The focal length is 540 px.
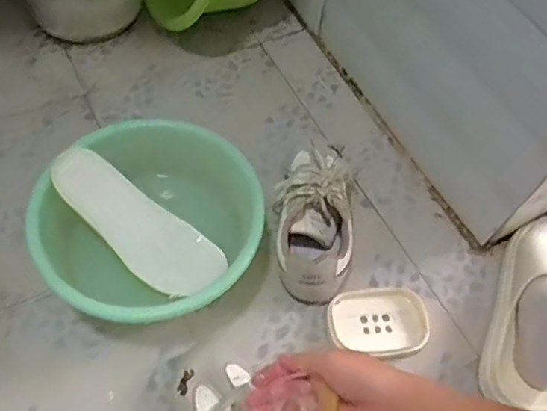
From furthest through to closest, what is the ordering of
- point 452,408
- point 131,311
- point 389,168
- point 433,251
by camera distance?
point 389,168
point 433,251
point 131,311
point 452,408

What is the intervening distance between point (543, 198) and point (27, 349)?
0.658m

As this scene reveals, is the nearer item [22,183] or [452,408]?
[452,408]

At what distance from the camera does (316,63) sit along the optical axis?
895mm

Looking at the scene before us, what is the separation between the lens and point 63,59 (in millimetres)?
856

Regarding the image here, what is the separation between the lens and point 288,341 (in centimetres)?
64.8

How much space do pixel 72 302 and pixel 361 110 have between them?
51.3 centimetres

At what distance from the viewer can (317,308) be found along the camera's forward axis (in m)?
0.672

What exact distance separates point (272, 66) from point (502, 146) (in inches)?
15.49

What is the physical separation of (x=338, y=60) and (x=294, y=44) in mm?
84

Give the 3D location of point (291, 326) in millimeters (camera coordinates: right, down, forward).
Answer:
(22, 147, 659)

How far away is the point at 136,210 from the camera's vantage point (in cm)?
64.9

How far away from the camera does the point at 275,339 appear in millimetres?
647

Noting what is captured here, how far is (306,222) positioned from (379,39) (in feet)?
0.933

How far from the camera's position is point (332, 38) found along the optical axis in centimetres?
87.2

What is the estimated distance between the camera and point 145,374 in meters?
0.619

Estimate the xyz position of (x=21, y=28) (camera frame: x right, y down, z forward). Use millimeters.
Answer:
(-404, -283, 871)

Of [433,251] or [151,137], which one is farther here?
[433,251]

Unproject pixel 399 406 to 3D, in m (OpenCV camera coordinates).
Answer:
(0.097, 0.155, 0.418)

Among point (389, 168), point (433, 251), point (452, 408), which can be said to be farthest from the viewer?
point (389, 168)

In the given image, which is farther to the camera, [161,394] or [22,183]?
[22,183]

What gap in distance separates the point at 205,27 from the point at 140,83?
0.147 meters

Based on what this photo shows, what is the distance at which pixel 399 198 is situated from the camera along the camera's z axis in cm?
77.1
